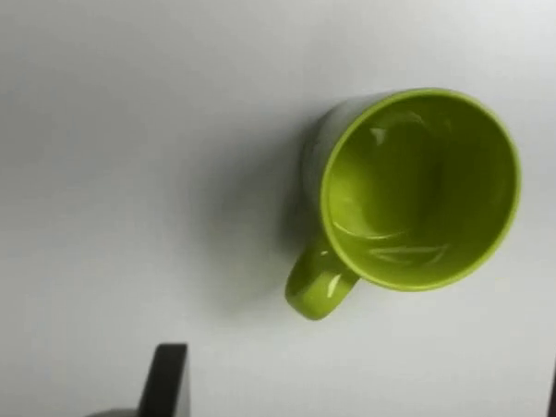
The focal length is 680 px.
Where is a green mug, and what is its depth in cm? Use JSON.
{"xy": [410, 161], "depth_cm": 36.4}
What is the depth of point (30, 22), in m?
0.351
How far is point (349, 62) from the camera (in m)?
0.361
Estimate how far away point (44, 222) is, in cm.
38.2
